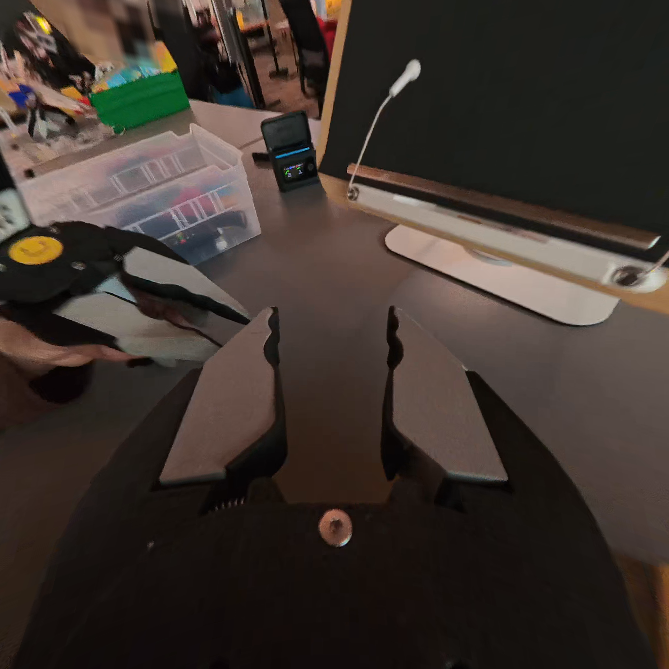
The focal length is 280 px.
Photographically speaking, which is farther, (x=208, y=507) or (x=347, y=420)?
(x=347, y=420)

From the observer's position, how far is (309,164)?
449mm

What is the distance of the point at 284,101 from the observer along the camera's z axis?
3.928 metres

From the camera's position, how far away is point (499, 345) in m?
0.234

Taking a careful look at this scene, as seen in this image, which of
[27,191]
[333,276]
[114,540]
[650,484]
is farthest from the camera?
[27,191]

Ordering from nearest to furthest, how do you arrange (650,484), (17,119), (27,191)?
(650,484) → (27,191) → (17,119)

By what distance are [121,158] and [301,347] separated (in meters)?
0.418

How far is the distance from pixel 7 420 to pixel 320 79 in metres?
2.784

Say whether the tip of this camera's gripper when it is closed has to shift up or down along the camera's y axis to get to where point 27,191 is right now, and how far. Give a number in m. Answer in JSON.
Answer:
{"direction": "up", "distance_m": 0.180}

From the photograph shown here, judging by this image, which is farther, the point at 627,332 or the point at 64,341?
the point at 627,332

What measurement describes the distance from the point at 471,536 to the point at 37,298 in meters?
0.239

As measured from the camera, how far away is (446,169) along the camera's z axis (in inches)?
8.04

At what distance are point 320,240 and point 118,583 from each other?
14.33 inches

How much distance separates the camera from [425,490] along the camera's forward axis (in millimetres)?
67

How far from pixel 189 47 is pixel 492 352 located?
2.441 meters

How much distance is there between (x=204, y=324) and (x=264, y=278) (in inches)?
3.42

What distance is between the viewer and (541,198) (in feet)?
0.568

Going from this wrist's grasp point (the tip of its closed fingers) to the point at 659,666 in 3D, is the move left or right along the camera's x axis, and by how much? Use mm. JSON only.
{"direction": "right", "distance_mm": 142}

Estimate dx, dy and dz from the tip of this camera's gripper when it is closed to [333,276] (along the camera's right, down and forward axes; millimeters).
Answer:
(-1, -53, 168)

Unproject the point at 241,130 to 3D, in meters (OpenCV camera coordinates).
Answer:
(-0.239, -0.526, 0.724)

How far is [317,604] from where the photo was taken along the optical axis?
41 mm

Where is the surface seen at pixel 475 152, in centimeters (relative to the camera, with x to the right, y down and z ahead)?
(9.6, -12.3, 19.0)

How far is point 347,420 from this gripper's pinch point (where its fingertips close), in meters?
0.100

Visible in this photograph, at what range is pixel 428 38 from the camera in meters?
0.194

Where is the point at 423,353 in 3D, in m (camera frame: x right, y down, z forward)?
(0.032, 0.007, 0.100)

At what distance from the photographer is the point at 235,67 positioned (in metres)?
3.394
